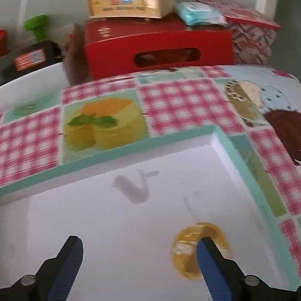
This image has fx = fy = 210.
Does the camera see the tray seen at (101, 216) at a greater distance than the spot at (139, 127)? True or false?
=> False.
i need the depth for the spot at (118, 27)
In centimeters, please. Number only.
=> 43.2
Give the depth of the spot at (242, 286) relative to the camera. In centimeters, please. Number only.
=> 6.3
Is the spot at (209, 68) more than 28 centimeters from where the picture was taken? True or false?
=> True.
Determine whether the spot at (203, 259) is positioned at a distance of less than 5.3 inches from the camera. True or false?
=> True.
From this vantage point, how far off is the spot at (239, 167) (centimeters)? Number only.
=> 20.2
